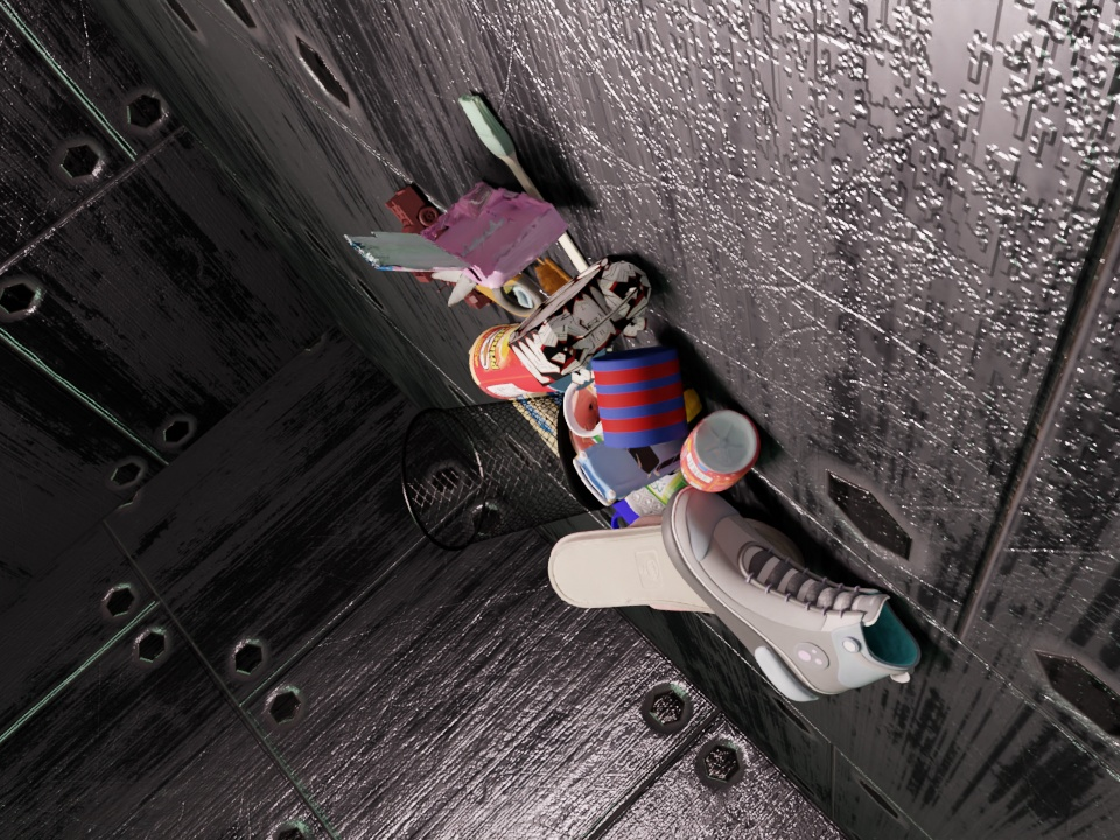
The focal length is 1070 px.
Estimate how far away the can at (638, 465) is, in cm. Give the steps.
Edge pixels: (588, 487), (686, 434)
Physical size across the view ≈ 11.5 cm
Apparent size = √((686 - 588)² + (487 - 434)²) = 111 px
Distance from the camera = focal length × physical size / apparent size = 1070 × 11.5 / 111 = 110.9 cm
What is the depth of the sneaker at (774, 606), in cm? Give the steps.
Edge pixels: (661, 533), (908, 680)
Physical size across the view ≈ 26.9 cm
Apparent size = √((908 - 661)² + (680 - 533)²) = 287 px
Distance from the camera = focal length × physical size / apparent size = 1070 × 26.9 / 287 = 100.3 cm
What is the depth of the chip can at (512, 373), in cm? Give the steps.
Edge pixels: (475, 383), (566, 383)
Physical size across the view ≈ 10.0 cm
Apparent size = 566 - 475 = 91 px
Distance from the camera = focal length × physical size / apparent size = 1070 × 10.0 / 91 = 117.6 cm
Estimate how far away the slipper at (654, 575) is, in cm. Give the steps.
Edge pixels: (547, 574), (803, 562)
Physical size across the view ≈ 27.1 cm
Apparent size = √((803 - 547)² + (574 - 562)²) = 256 px
Distance from the camera = focal length × physical size / apparent size = 1070 × 27.1 / 256 = 113.3 cm
